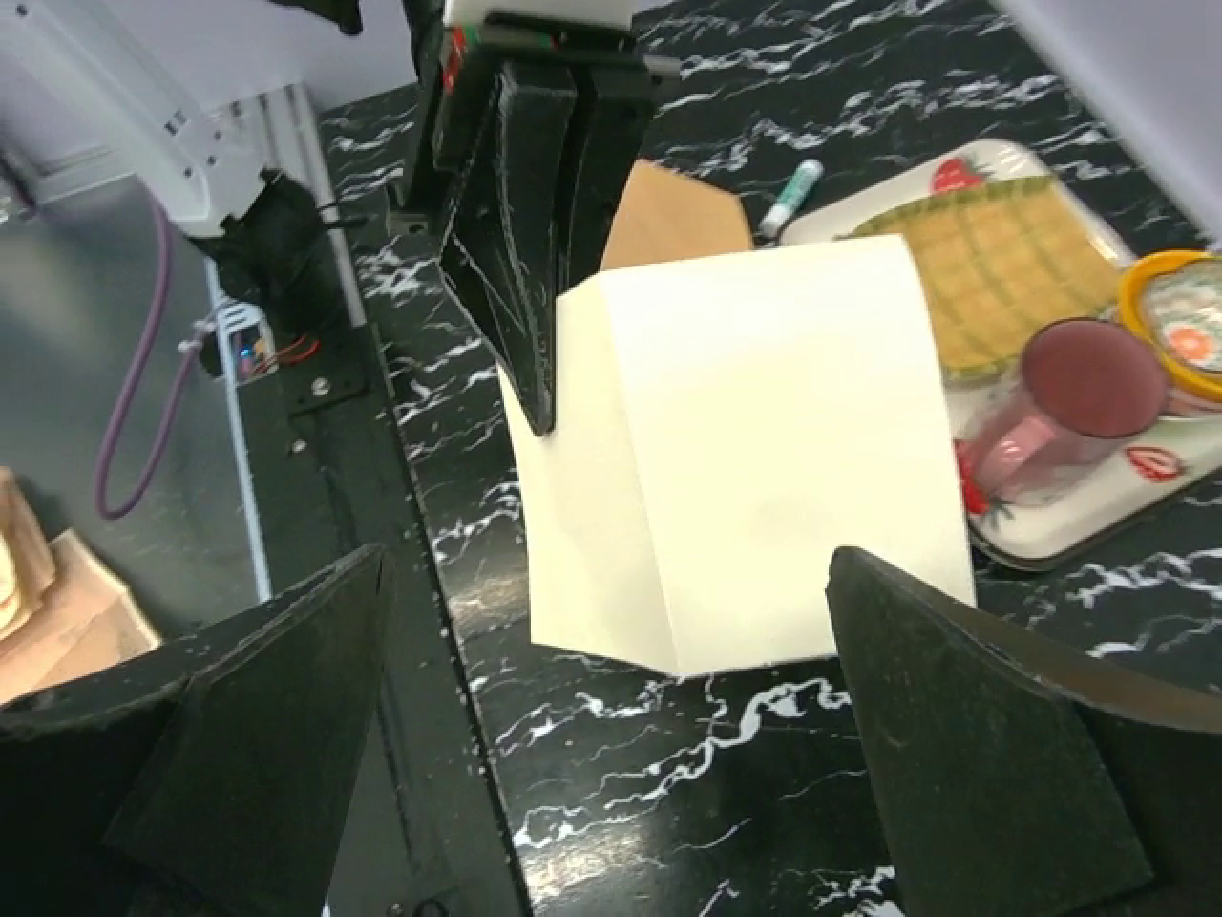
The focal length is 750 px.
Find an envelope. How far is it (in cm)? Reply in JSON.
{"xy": [753, 425], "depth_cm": 22.9}
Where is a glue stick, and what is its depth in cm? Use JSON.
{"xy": [808, 172], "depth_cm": 67.3}
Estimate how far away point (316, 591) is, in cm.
11.8
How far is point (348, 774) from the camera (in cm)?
12.5
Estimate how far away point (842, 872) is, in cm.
46.3
